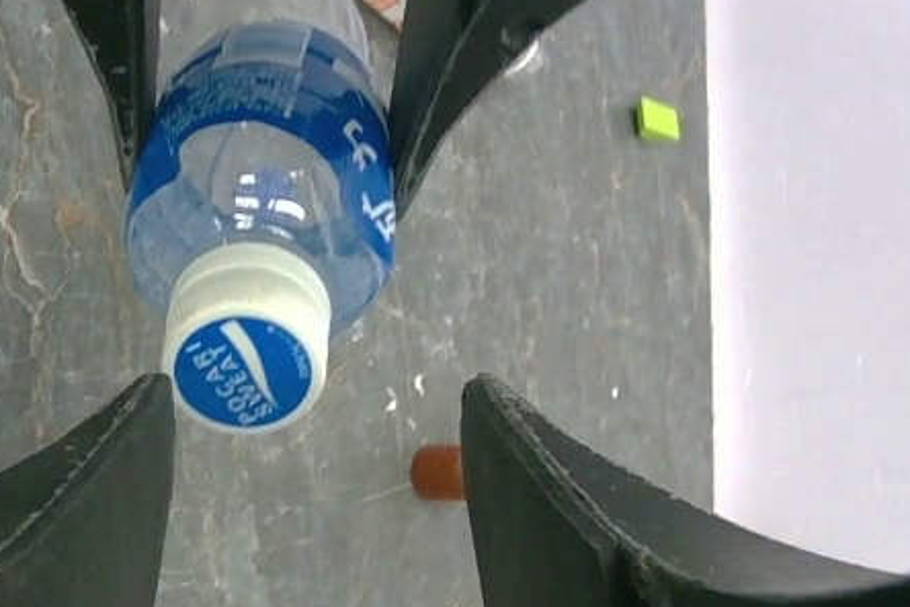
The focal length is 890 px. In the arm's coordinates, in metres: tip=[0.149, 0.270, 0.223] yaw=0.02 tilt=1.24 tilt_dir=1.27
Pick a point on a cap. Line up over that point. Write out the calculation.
Cap: pixel (249, 312)
Where the gripper would land: (275, 394)
Error right in the image ≈ -0.009 m
Error up in the image ≈ 0.012 m
Image right, in the arm's axes = (cos(yaw), sin(yaw)) = (cos(0.02), sin(0.02)) = (1.000, 0.020)
Image up, in the arm's axes = (-sin(yaw), cos(yaw)) = (-0.020, 1.000)
Move = error right × image right + error up × image up = -0.009 × (1.000, 0.020) + 0.012 × (-0.020, 1.000) = (-0.009, 0.012) m
Target = tip + move = (0.149, 0.270) + (-0.009, 0.012) = (0.140, 0.282) m
Distance to move = √((-0.009)² + 0.012²) = 0.015 m
Lined up already (within 0.02 m)? 0.015 < 0.02, so yes
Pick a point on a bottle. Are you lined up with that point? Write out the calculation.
Bottle: pixel (261, 224)
Where the gripper would land: (275, 394)
Error right in the image ≈ 0.007 m
Error up in the image ≈ 0.036 m
Image right, in the arm's axes = (cos(yaw), sin(yaw)) = (cos(0.02), sin(0.02)) = (1.000, 0.020)
Image up, in the arm's axes = (-sin(yaw), cos(yaw)) = (-0.020, 1.000)
Move = error right × image right + error up × image up = 0.007 × (1.000, 0.020) + 0.036 × (-0.020, 1.000) = (0.006, 0.036) m
Target = tip + move = (0.149, 0.270) + (0.006, 0.036) = (0.155, 0.306) m
Distance to move = √(0.006² + 0.036²) = 0.036 m
Lined up (within 0.02 m)? 0.036 ≥ 0.02, so no
